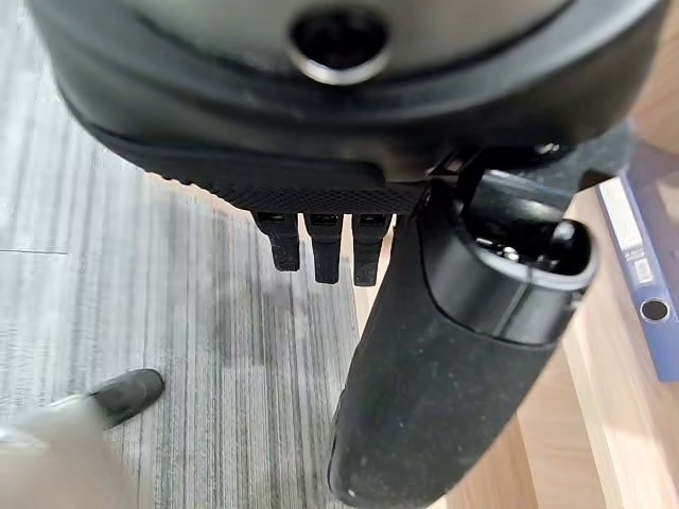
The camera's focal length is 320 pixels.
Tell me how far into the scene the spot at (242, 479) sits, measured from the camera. 0.564 m
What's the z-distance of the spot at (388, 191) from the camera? 0.078 m
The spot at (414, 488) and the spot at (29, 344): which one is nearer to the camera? The spot at (414, 488)
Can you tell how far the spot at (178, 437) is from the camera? 0.542 m
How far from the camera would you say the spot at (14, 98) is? 0.583 m
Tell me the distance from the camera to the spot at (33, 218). 0.546 m
